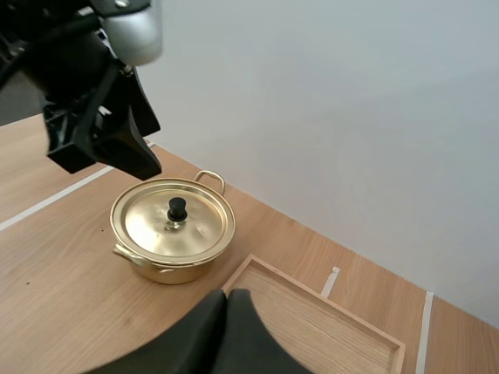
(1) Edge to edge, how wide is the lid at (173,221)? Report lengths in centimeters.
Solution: 16.4
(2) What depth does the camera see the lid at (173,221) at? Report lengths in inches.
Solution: 18.3
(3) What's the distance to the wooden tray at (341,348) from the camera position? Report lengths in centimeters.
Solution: 46.2
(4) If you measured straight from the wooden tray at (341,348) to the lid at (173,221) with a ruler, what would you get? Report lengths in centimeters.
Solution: 28.9
